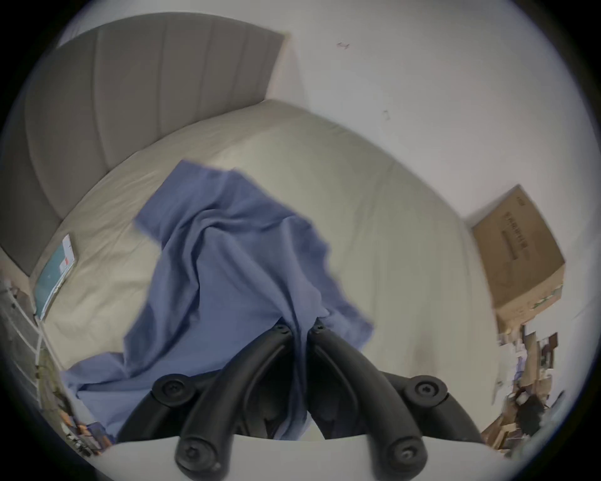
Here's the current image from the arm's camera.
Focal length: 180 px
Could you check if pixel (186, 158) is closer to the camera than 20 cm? No.
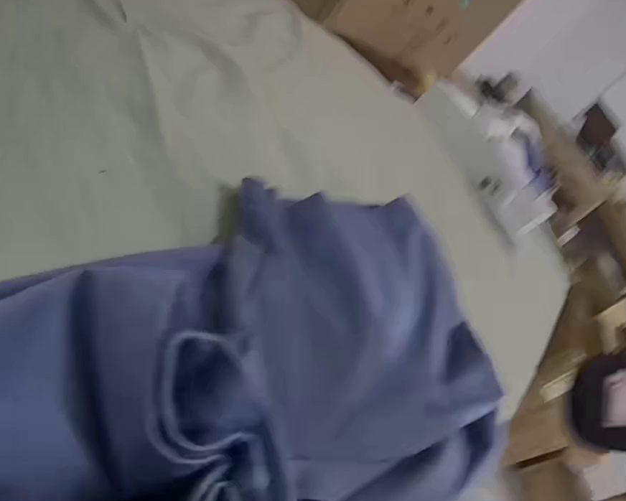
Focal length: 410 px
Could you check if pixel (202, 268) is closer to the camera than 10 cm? No.
